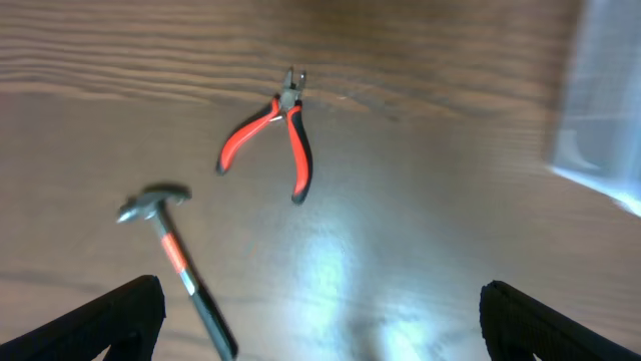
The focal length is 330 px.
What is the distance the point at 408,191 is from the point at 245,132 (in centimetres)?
14.8

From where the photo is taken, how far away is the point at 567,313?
0.927 ft

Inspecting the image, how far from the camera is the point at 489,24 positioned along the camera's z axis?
0.824ft

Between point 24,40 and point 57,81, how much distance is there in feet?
0.148

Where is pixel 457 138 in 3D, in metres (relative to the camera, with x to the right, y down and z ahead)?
(0.112, -0.035, 0.268)

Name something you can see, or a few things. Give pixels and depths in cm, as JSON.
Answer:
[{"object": "small hammer", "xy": [175, 265], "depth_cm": 30.8}, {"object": "pliers", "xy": [289, 100], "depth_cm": 27.2}]

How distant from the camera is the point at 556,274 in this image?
27.8 centimetres

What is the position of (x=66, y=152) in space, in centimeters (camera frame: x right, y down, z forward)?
(-24.6, -2.7, 31.0)

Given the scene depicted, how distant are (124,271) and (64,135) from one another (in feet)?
0.469

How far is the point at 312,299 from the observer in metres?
0.307

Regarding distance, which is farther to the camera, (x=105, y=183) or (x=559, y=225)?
(x=105, y=183)

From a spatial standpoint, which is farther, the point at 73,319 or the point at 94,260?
the point at 94,260

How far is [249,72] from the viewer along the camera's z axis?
0.278 meters

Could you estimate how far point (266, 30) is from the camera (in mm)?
270

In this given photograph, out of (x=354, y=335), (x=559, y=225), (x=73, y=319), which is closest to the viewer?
(x=73, y=319)

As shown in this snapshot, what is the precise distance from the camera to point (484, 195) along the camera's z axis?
0.273m

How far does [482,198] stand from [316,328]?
0.193 meters

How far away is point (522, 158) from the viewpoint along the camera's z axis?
26.5cm
